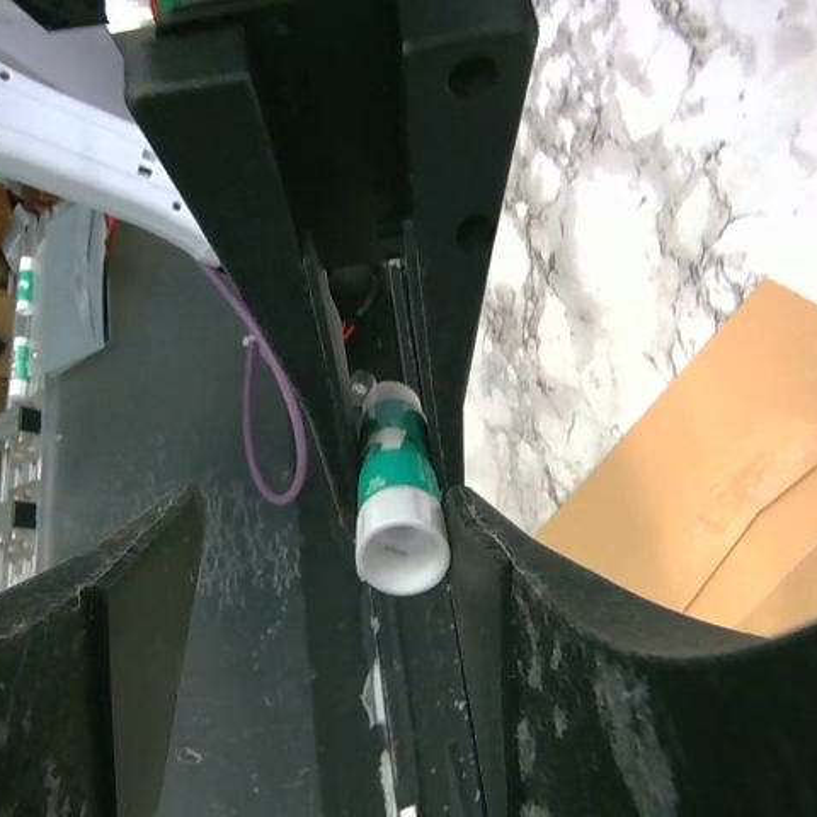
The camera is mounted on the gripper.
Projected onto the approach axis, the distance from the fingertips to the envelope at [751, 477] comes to 12.4 centimeters.
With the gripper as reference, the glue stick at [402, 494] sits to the right.
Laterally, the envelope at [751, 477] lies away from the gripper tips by 22.7 centimeters right.
